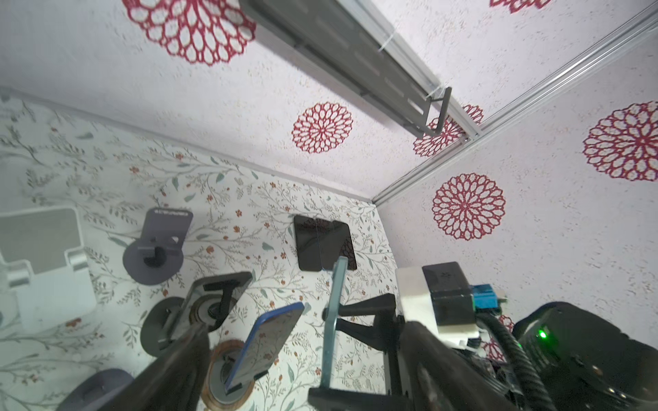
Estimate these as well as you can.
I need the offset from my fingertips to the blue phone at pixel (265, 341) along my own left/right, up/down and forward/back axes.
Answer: 6.0 centimeters left, 18.5 centimeters down and 12.0 centimeters forward in the hand's frame.
